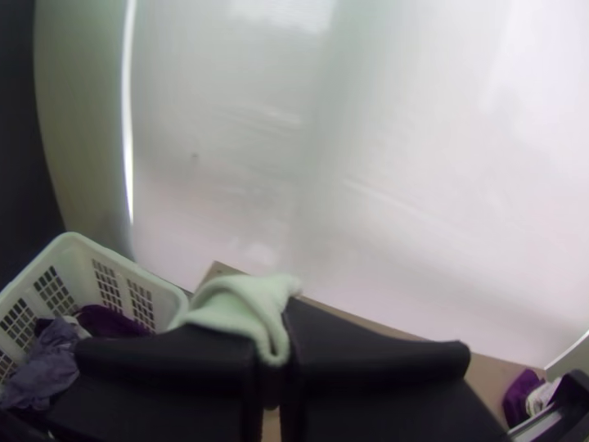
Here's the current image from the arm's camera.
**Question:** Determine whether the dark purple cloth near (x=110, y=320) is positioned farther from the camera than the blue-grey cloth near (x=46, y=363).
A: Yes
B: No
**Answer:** A

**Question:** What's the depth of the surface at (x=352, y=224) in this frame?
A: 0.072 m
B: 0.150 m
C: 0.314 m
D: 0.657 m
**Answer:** D

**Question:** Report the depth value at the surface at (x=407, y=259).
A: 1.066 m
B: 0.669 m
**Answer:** B

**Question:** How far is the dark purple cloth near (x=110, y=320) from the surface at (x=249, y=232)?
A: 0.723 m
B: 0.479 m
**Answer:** B

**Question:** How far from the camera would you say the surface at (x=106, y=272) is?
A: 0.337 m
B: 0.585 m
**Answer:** B

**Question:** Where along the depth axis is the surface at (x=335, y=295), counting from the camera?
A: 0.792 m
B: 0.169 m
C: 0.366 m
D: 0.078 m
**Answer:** A

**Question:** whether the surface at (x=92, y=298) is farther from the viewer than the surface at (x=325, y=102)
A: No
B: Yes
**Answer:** B

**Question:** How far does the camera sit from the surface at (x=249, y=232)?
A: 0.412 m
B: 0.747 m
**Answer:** B

